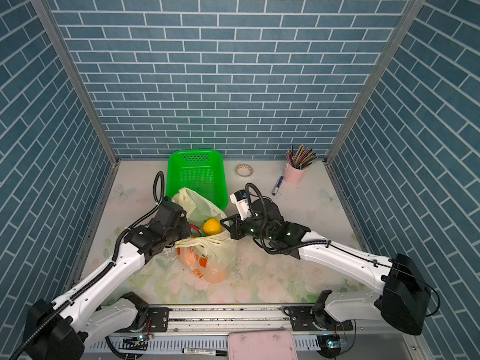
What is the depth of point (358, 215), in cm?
103.1
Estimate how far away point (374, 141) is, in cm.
92.9
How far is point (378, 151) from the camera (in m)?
0.911
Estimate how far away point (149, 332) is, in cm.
72.4
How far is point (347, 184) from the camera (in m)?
1.125
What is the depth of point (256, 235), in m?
0.667
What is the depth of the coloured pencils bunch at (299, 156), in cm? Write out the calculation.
Edge pixels: (290, 165), (308, 147)
Actual size ≈ 12.0 cm
Size in the image = √((308 - 290)² + (165 - 147)²) = 25 px
Focal length ≈ 230 px
Distance = focal length · actual size / size in the image = 230 · 12.0 / 25 = 110.4 cm
